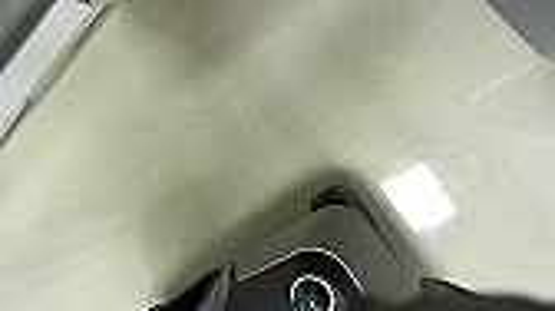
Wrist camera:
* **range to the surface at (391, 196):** 57.7 cm.
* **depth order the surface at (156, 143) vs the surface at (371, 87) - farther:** The surface at (156, 143).
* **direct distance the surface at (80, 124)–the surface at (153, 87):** 29.0 cm.
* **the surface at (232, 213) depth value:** 70.6 cm.
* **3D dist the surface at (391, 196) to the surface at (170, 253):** 58.1 cm.
